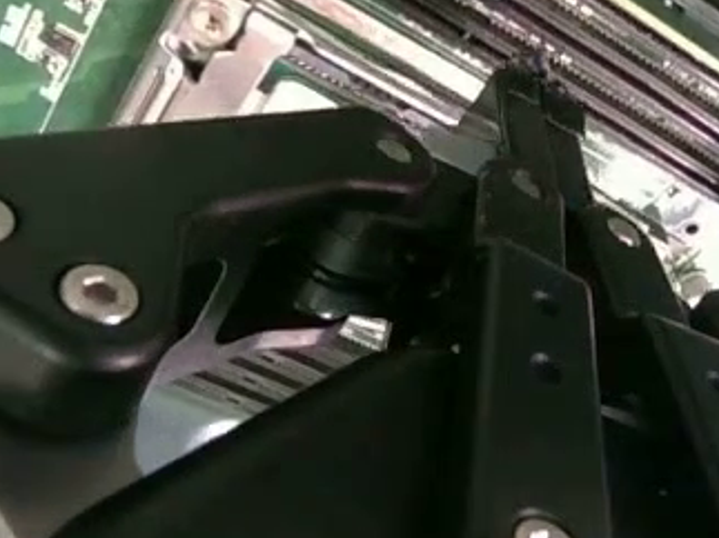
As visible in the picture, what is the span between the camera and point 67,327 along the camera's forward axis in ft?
0.23

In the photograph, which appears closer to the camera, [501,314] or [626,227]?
[501,314]

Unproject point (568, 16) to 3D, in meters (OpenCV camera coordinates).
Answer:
(0.039, -0.048, 0.159)

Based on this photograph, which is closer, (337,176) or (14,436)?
(14,436)

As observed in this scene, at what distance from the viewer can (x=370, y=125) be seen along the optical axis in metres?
0.11

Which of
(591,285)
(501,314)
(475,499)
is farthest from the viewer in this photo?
(591,285)

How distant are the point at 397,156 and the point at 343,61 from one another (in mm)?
64

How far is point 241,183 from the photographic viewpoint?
3.67 inches

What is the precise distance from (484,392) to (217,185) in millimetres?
35

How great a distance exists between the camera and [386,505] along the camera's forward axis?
72 millimetres

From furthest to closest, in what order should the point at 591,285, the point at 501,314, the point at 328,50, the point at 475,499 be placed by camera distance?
the point at 328,50
the point at 591,285
the point at 501,314
the point at 475,499

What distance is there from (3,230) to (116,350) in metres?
0.01

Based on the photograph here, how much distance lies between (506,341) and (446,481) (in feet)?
0.05

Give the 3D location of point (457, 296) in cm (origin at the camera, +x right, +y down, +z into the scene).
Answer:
(1.1, 0.3, 9.9)

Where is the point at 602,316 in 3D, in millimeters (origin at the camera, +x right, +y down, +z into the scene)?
(29, 6, 105)

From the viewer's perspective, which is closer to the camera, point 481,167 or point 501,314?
point 501,314

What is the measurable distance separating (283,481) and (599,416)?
29 mm

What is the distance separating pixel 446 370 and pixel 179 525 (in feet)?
0.10

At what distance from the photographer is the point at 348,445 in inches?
3.01

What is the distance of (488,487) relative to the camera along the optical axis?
6.8 cm

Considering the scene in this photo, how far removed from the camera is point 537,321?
8.8 centimetres

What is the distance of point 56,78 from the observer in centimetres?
18.4

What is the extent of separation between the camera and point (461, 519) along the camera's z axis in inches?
2.59
